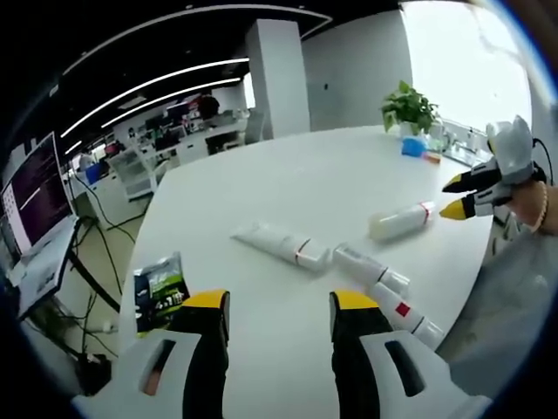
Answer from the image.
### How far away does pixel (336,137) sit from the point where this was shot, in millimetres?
Maybe 1023 mm.

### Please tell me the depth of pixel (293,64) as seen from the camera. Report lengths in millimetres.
Roughly 2351 mm.

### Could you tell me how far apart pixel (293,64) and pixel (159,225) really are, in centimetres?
Looks like 314.6 cm.

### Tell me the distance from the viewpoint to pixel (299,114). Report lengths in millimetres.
Looks like 2829 mm.

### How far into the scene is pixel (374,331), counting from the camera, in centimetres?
The camera is 6.3 cm from pixel (374,331).

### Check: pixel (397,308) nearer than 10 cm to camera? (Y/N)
N.

